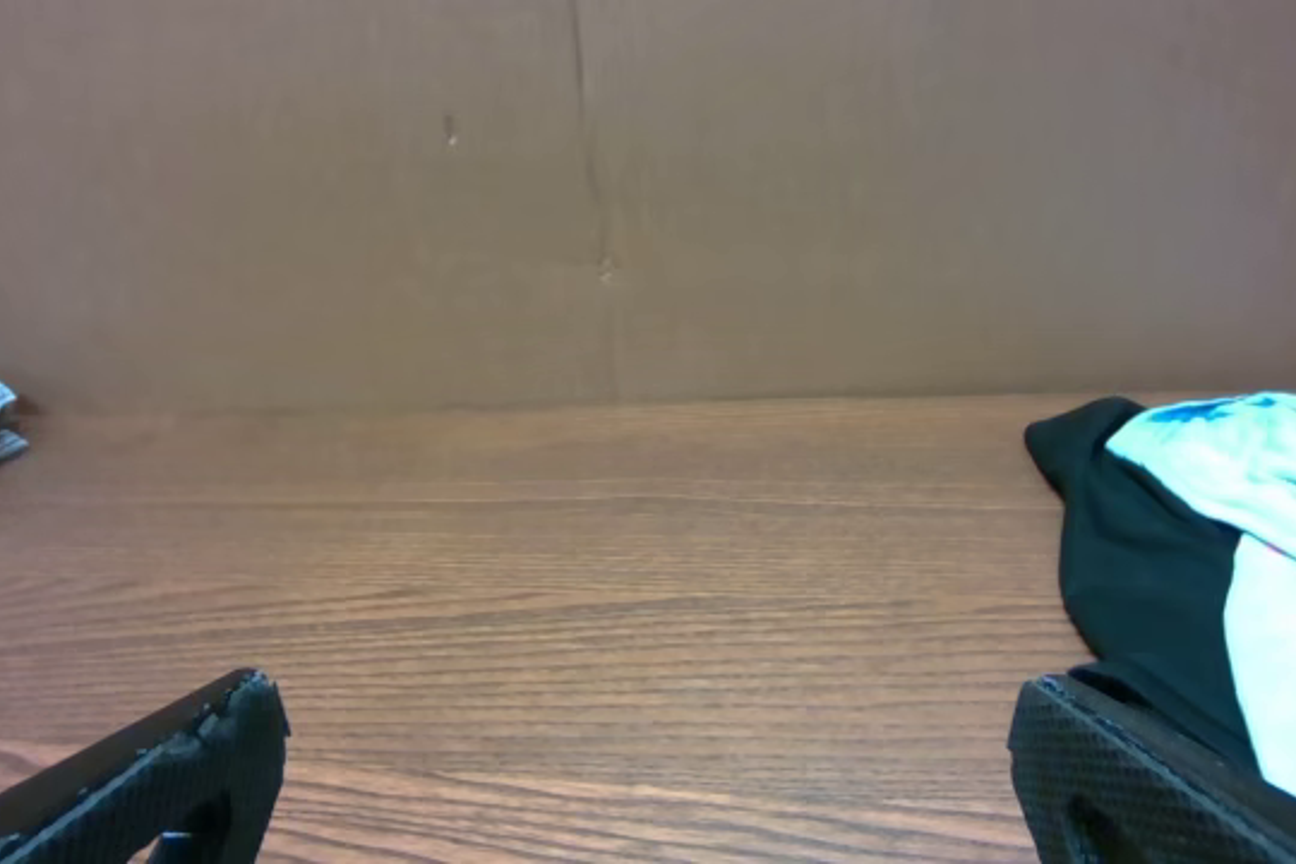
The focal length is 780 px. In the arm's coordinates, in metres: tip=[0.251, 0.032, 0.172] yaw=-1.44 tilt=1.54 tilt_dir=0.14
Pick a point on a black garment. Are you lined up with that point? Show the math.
Black garment: pixel (1146, 555)
Spot straight below the gripper: below the picture
Offset right in the picture ~ 0.233 m
Offset up in the picture ~ 0.251 m
Picture right, in the arm's axes = (cos(yaw), sin(yaw)) = (cos(-1.44), sin(-1.44)) = (0.130, -0.991)
Picture up, in the arm's axes = (-sin(yaw), cos(yaw)) = (0.991, 0.130)
Move = offset right * picture right + offset up * picture up = 0.233 * (0.130, -0.991) + 0.251 * (0.991, 0.130) = (0.279, -0.198) m
New position = tip + move = (0.251, 0.032) + (0.279, -0.198) = (0.530, -0.166) m
Length of the move = sqrt(0.279**2 + (-0.198)**2) = 0.342 m
Lined up (within 0.02 m)? 0.342 >= 0.02, so no
